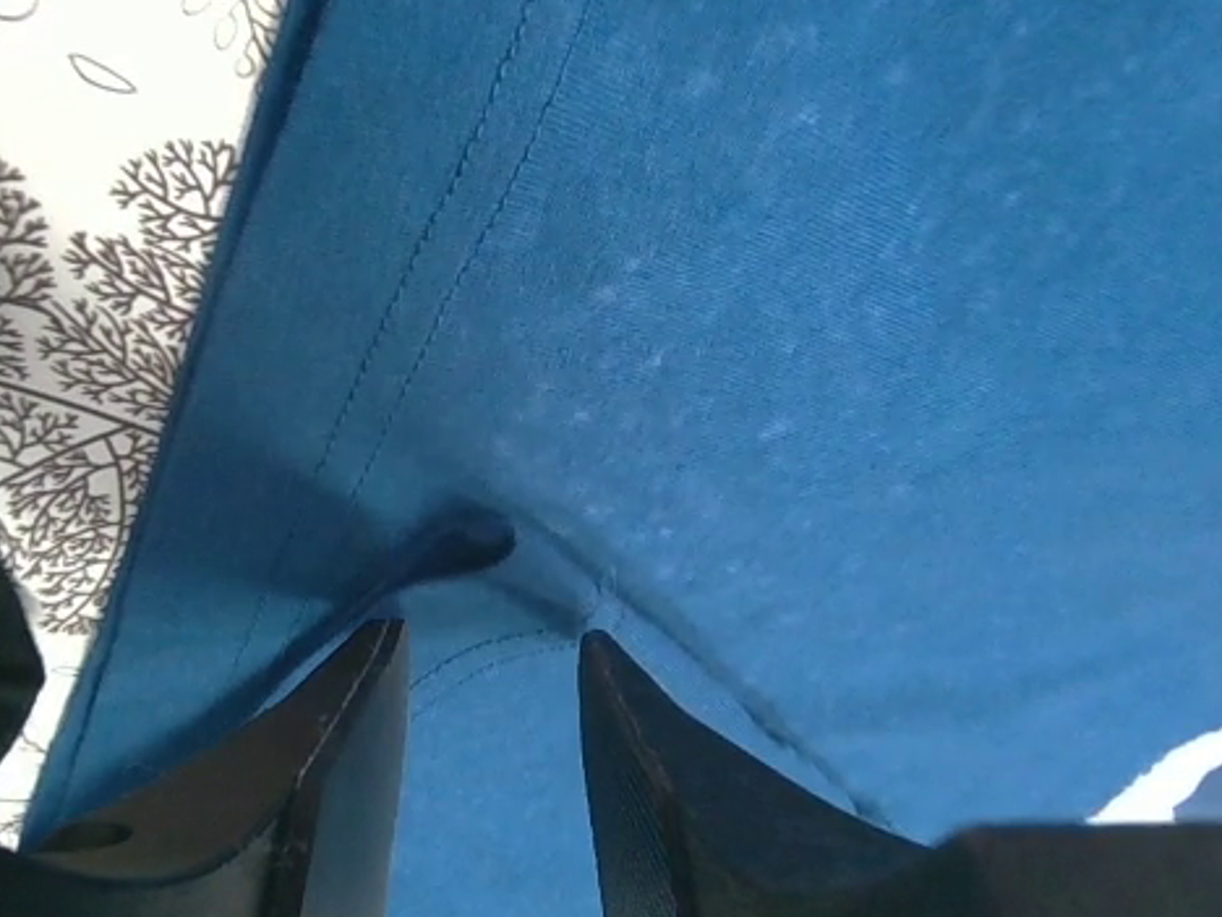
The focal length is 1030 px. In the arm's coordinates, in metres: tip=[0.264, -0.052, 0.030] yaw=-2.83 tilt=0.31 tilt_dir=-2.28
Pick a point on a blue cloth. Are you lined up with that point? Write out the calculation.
Blue cloth: at (855, 259)
Where the gripper would land: (464, 591)
Error right in the picture ~ 0.055 m
Error up in the picture ~ 0.050 m
Picture right, in the arm's axes = (cos(yaw), sin(yaw)) = (cos(-2.83), sin(-2.83)) = (-0.952, -0.307)
Picture up, in the arm's axes = (-sin(yaw), cos(yaw)) = (0.307, -0.952)
Move = error right * picture right + error up * picture up = 0.055 * (-0.952, -0.307) + 0.050 * (0.307, -0.952) = (-0.037, -0.064) m
Goal = tip + move = (0.264, -0.052) + (-0.037, -0.064) = (0.227, -0.116) m
Distance to move = sqrt((-0.037)**2 + (-0.064)**2) = 0.074 m
Lined up (within 0.02 m)? 0.074 >= 0.02, so no
